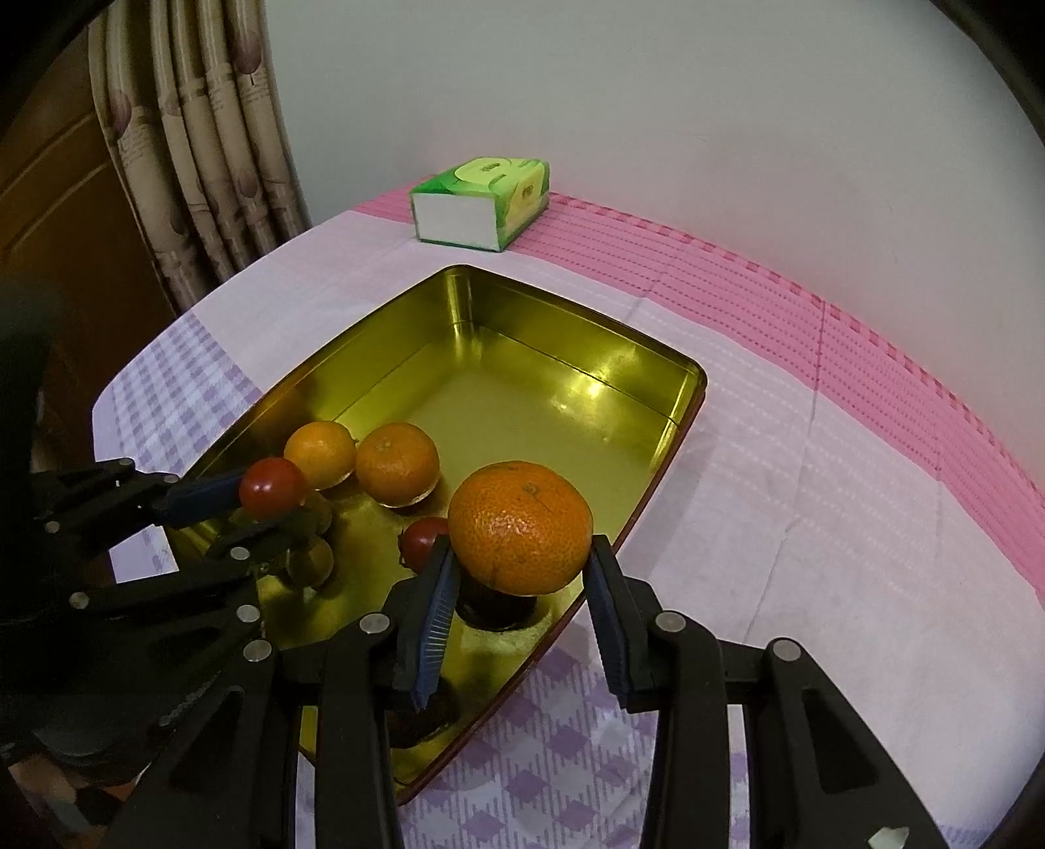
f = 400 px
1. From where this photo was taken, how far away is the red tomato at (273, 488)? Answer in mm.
It's roughly 142 mm from the lens.
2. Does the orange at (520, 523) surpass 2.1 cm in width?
yes
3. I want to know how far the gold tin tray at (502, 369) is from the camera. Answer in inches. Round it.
Somewhere near 10 in.
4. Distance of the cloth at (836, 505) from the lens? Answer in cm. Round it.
The depth is 19 cm.
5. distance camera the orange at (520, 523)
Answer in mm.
102 mm from the camera.
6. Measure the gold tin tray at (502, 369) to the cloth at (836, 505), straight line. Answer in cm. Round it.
My estimate is 23 cm.
